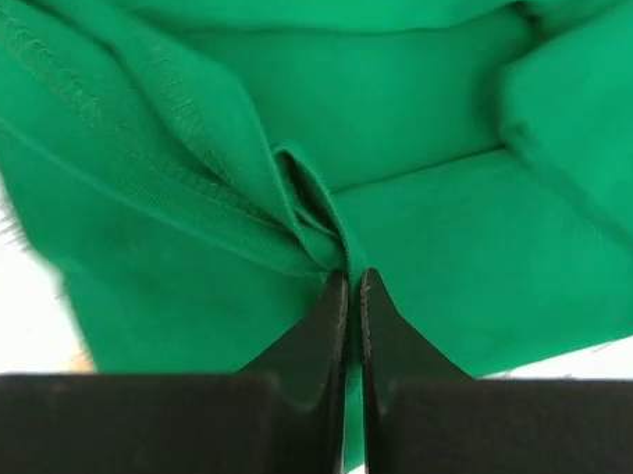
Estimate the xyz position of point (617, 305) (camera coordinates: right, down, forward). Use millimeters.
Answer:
(137, 31, 240)

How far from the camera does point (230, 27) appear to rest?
0.663 feet

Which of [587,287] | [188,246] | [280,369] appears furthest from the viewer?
[587,287]

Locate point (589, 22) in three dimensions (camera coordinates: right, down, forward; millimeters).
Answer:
(110, -86, 207)

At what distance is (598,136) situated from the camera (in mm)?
219

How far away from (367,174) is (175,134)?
3.53 inches

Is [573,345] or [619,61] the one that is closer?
[619,61]

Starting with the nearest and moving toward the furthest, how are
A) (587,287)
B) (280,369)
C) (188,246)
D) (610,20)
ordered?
(280,369)
(188,246)
(610,20)
(587,287)

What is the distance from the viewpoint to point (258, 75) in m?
0.21

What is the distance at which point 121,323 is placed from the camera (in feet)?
0.64

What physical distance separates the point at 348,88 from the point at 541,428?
19.6 cm

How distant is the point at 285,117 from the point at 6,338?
0.14m

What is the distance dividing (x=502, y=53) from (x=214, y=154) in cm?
13.3

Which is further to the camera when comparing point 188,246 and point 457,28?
point 457,28

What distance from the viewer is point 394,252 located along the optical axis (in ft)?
0.74

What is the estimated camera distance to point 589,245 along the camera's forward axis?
0.23 m

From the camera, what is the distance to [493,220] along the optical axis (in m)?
0.23

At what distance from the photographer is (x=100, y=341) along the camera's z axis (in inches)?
7.82

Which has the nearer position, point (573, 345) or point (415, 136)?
point (415, 136)

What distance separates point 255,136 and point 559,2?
14.0 cm

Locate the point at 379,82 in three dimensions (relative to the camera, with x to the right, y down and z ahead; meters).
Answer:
(0.025, -0.061, 0.214)

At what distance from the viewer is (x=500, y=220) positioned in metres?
0.23

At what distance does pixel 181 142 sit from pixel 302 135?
69 mm
